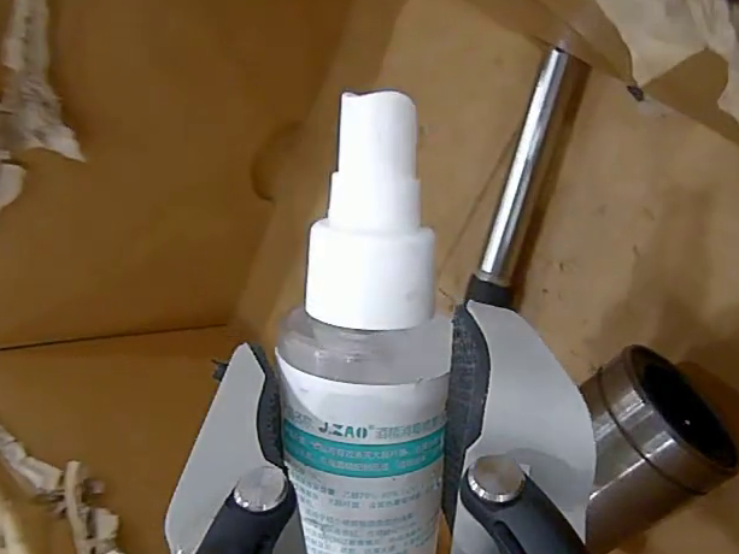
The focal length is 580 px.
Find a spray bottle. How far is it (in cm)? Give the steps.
Position in the image: (370, 286)
Edge pixels: (283, 398), (445, 398)
Span in the image = 445 - 283 = 162 px
Physical span ≈ 3.1 cm
Distance from the camera = focal length * physical span / span in the image = 580 * 3.1 / 162 = 11.1 cm
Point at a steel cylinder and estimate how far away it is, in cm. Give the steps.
Position in the image: (658, 436)
Edge pixels: (592, 376), (672, 512)
Span in the image = sqrt((672 - 592)^2 + (512 - 376)^2) = 158 px
Physical span ≈ 4.9 cm
Distance from the camera = focal length * physical span / span in the image = 580 * 4.9 / 158 = 18.0 cm
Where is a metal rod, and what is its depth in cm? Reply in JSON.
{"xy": [525, 168], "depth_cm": 22.8}
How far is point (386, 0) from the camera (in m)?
0.267
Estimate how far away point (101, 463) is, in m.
0.239
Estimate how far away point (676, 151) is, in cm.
20.3
